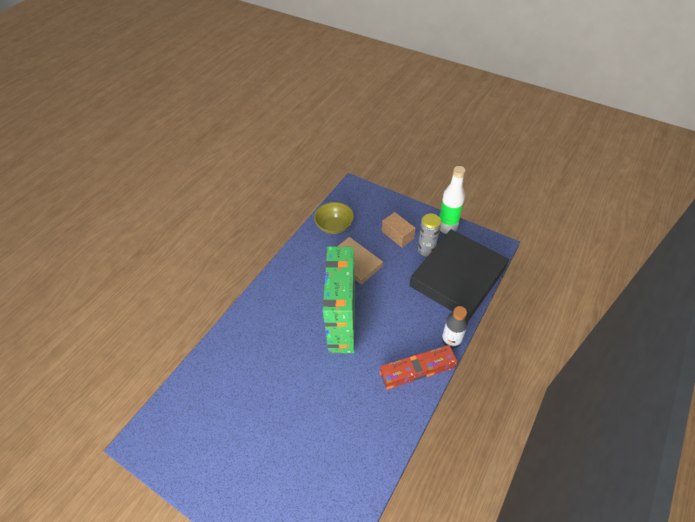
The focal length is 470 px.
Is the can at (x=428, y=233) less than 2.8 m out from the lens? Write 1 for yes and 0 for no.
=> 1
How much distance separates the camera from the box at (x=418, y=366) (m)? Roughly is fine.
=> approx. 1.1 m
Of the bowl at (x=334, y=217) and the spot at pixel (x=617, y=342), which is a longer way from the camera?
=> the bowl at (x=334, y=217)
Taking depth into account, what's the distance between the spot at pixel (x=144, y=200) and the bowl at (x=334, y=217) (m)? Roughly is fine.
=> approx. 1.6 m
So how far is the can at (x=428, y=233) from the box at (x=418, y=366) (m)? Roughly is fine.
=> approx. 0.4 m
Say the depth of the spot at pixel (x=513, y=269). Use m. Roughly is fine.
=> approx. 2.3 m
